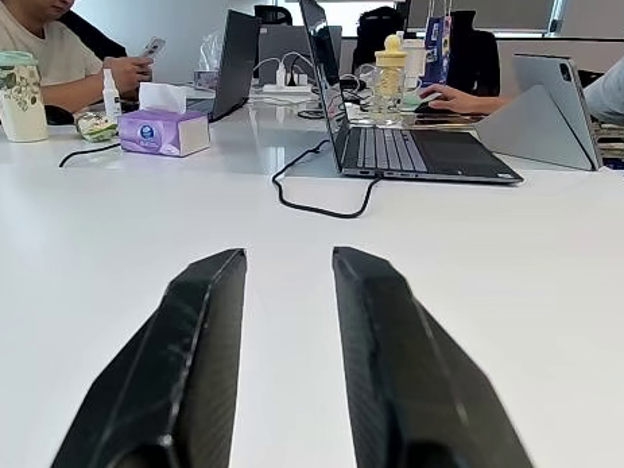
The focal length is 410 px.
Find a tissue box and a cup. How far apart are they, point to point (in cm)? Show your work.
Tissue box: at (148, 131), depth ≈ 67.4 cm
Cup: at (10, 70), depth ≈ 67.8 cm
Difference in the image plane ≈ 25.3 cm
Depth difference = 67.8 − 67.4 = 0.4 cm
Distance = √(difference in the image plane² + depth difference²) = √(25.3² + 0.4²) = 25.3 cm
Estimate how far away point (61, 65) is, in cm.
114.4
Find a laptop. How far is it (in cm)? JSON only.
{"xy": [369, 151], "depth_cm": 66.3}
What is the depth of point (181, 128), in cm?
65.9
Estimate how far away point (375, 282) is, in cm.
7.5
